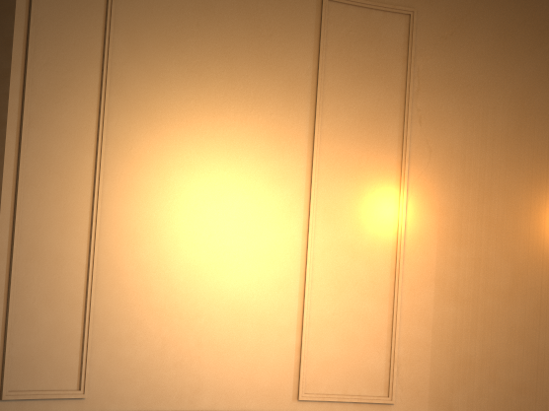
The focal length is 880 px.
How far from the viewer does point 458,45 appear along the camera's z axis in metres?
6.41

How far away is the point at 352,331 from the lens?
19.7 feet

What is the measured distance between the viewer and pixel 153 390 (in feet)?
17.4

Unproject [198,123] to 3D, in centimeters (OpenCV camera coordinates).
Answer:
(-48, -51, 569)

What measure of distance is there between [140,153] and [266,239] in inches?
40.6

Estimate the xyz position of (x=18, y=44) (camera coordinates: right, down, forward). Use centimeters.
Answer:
(-135, -84, 479)

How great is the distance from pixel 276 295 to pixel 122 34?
190 cm

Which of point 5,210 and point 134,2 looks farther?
point 134,2

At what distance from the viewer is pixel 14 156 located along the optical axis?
4.73 meters

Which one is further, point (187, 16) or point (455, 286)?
point (455, 286)

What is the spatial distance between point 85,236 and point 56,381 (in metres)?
0.85

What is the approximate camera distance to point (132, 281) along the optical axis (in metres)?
5.29

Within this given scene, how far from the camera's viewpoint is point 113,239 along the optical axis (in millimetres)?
5219

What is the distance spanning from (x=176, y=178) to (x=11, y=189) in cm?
115

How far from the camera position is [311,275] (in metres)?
5.94

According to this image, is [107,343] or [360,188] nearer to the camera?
[107,343]

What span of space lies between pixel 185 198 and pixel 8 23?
146 cm

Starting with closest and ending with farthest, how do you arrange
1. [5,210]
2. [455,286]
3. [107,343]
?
1. [5,210]
2. [107,343]
3. [455,286]

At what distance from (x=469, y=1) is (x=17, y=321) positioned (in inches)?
154

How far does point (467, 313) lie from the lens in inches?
241

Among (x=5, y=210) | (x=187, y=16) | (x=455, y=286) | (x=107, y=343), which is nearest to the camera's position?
(x=5, y=210)

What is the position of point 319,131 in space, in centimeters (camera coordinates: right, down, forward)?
(31, -50, 609)

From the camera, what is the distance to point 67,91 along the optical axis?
16.6 ft
